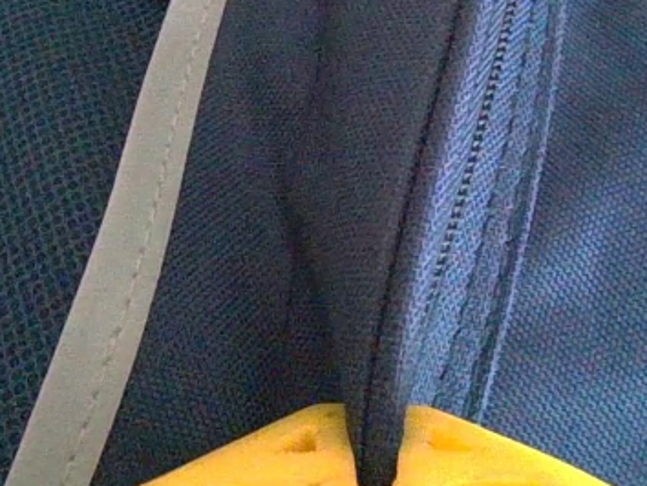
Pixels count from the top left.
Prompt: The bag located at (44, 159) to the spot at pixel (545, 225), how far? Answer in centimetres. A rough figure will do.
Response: The distance from the bag located at (44, 159) to the spot at pixel (545, 225) is 8 centimetres.

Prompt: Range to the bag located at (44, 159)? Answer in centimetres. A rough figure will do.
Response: The camera sees the bag located at (44, 159) at a depth of 12 centimetres.

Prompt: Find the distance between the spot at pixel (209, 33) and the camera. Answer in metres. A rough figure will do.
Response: In this image, the depth of the spot at pixel (209, 33) is roughly 0.12 metres.

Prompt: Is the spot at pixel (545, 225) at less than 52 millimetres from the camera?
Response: No

